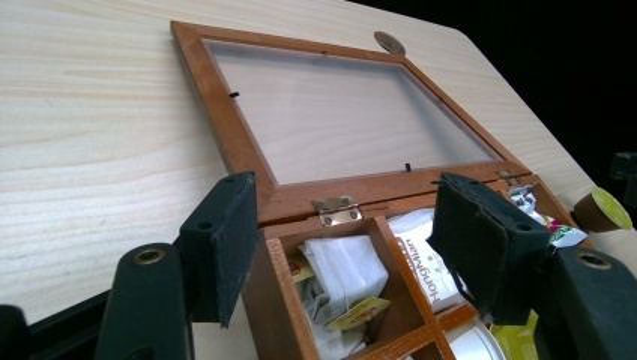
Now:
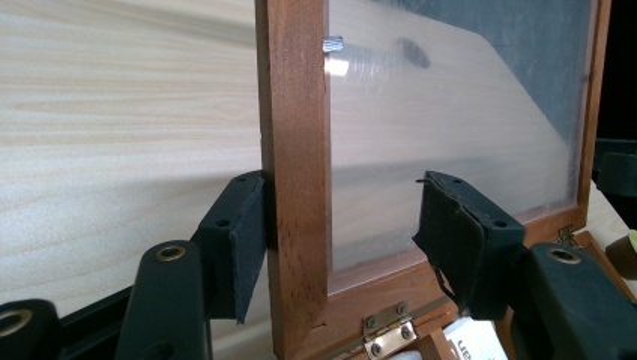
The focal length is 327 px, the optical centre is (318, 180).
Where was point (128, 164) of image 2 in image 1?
[144, 114]
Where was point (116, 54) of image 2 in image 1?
[133, 39]
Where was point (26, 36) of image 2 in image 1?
[66, 26]
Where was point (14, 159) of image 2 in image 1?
[62, 106]
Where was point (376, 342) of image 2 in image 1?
[327, 216]
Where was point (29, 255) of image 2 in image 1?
[76, 168]
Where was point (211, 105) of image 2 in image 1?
hidden
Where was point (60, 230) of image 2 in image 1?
[96, 153]
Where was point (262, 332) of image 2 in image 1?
hidden
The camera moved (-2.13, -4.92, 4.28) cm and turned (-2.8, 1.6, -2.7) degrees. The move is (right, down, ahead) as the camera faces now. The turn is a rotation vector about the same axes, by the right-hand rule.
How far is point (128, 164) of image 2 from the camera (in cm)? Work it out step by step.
Match in image 1: (144, 114)
Lens distortion: small
With the camera's turn undone = (144, 114) rotated by (2.8, -1.6, 2.7) degrees = (134, 87)
Shift in y = 87 − 164 = -77 px
Pixels from centre = 87 − 180 = -93 px
Depth = (focal length × move down − pixels from centre × move ahead) ÷ shift = (327 × (-4.92) − (-93) × 4.28) ÷ (-77) = (-1608.84 − (-398.04)) ÷ (-77) = -1210.8 ÷ (-77) = 15.7 cm
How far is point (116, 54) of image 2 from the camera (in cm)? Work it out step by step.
Match in image 1: (133, 39)
Lens distortion: small
With the camera's turn undone = (133, 39) rotated by (2.8, -1.6, 2.7) degrees = (124, 8)
Shift in y = 8 − 54 = -46 px
Pixels from centre = 8 − 180 = -172 px
Depth = (focal length × move down − pixels from centre × move ahead) ÷ shift = (327 × (-4.92) − (-172) × 4.28) ÷ (-46) = (-1608.84 − (-736.16)) ÷ (-46) = -872.68 ÷ (-46) = 19.0 cm
